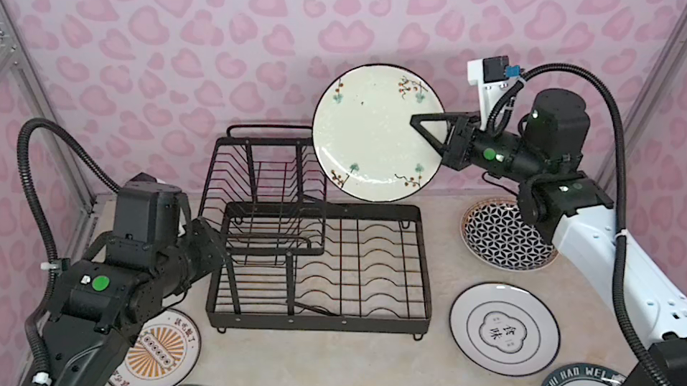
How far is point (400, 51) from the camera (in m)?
1.000
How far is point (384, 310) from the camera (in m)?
1.020
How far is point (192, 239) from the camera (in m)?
0.652
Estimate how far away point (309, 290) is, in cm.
105.5
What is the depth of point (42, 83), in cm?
103.6
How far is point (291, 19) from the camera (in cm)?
96.2
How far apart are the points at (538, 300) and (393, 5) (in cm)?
60.6
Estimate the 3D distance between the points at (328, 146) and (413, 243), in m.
0.386
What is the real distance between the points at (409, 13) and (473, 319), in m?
0.570
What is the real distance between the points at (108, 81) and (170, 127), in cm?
14.7
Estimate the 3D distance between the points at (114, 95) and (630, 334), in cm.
97.2
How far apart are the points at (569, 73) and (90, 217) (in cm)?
101.7
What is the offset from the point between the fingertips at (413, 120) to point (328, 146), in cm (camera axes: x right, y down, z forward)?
-12.1, 3.2, 3.6
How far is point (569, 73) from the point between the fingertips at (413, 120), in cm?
20.7
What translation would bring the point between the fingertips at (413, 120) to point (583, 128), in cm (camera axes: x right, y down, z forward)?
16.4, 4.6, -16.2
